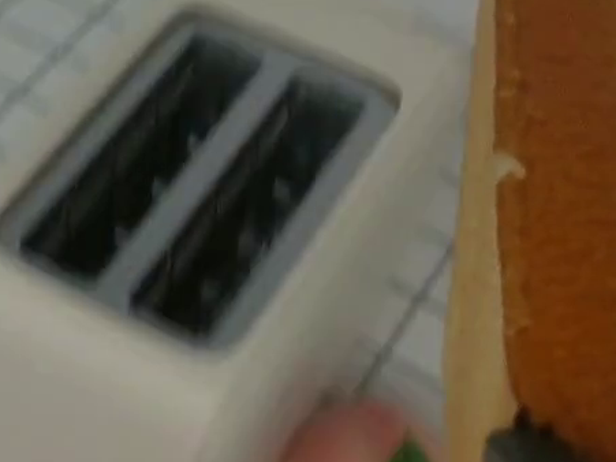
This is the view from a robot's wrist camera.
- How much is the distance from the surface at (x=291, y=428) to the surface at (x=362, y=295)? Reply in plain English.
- In the real scene, the surface at (x=291, y=428) and the surface at (x=362, y=295) are separated by 5.8 centimetres, point to point.
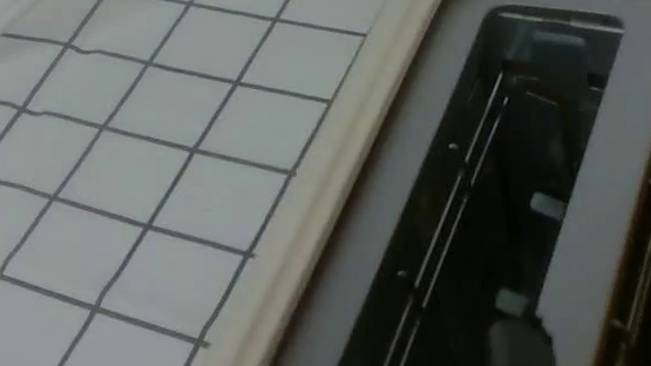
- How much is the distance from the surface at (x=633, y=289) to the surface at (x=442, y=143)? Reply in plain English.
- In the real scene, the surface at (x=633, y=289) and the surface at (x=442, y=143) are separated by 4.8 centimetres, point to point.
